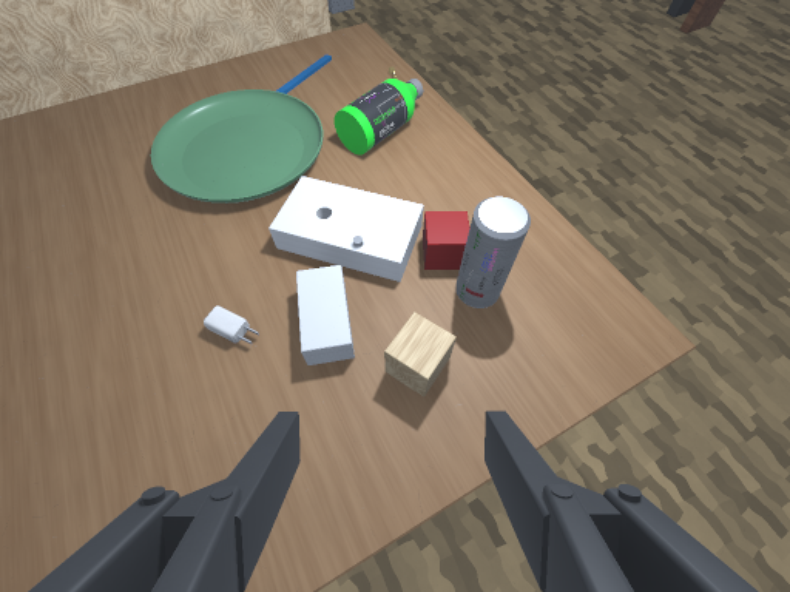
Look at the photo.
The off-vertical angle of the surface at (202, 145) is 90 deg.
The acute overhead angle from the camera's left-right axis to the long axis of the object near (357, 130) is 49 deg.
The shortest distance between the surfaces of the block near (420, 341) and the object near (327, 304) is 1.5 inches.
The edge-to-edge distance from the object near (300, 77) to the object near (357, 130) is 6.2 inches.
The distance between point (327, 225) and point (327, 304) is 4.3 inches.
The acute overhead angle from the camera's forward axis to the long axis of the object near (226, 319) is 64 deg.
